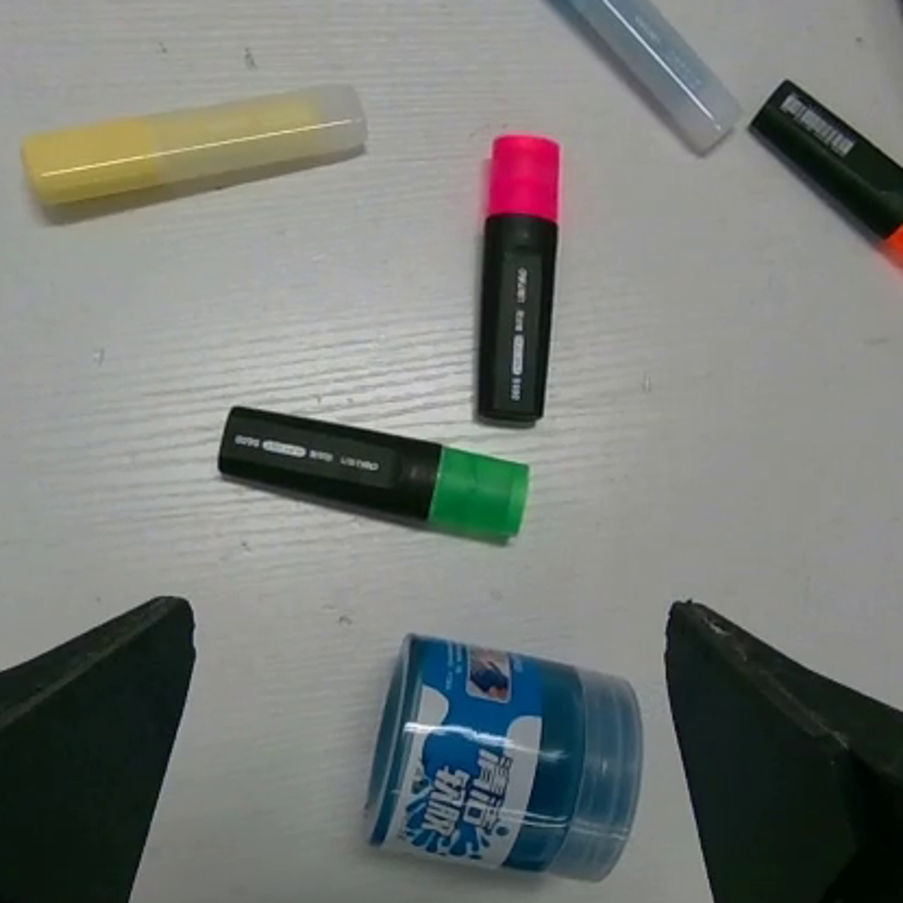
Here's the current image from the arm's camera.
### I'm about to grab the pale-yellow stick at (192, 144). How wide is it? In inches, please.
1 inch

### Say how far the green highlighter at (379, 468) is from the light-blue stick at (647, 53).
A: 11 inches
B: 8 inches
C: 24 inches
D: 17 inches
B

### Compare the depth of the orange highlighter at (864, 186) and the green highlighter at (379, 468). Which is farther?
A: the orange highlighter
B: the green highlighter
A

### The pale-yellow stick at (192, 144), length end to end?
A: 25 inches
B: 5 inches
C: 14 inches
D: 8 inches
B

